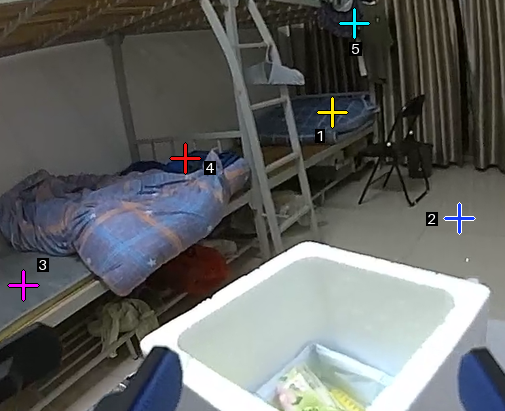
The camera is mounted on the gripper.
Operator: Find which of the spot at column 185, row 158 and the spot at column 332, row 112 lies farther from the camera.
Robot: The spot at column 332, row 112
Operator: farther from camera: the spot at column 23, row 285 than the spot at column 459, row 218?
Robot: Nope
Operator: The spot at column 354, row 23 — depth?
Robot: About 279 centimeters
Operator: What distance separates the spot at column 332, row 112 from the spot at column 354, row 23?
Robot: About 86 centimeters
